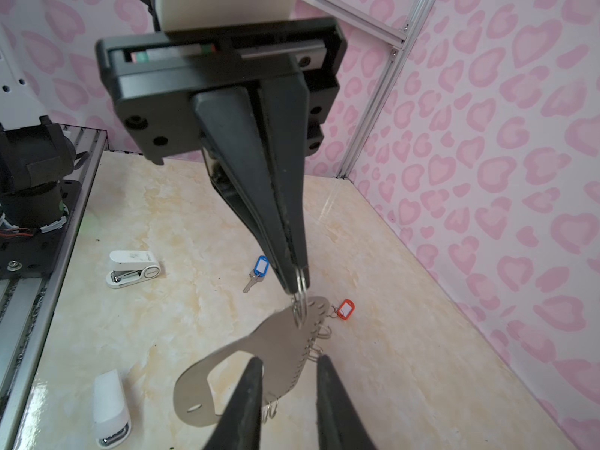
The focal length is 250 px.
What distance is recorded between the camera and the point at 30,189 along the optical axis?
0.31 m

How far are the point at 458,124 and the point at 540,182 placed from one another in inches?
8.31

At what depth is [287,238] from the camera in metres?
0.10

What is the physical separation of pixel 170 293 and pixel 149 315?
40 millimetres

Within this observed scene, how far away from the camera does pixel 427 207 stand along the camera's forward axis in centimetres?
68.1

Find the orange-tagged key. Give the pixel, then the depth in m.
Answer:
(344, 309), 0.452 m

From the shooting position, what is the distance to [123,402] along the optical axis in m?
0.23

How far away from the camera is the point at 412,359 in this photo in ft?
1.41

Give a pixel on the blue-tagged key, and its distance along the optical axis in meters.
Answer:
(258, 271), 0.442 meters

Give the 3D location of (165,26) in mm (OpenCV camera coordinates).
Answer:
(-51, -71, 94)

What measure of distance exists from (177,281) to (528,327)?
0.64 metres

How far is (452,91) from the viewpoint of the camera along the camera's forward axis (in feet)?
2.09

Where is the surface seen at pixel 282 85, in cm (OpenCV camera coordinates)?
(-0.7, -5.1, 9.9)

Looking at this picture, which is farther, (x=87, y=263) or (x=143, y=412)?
(x=87, y=263)

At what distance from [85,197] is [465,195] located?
30.81 inches

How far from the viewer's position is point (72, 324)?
0.951 ft

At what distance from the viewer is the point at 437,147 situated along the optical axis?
663mm

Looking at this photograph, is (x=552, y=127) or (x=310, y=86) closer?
(x=310, y=86)

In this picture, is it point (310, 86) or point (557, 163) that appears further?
point (557, 163)
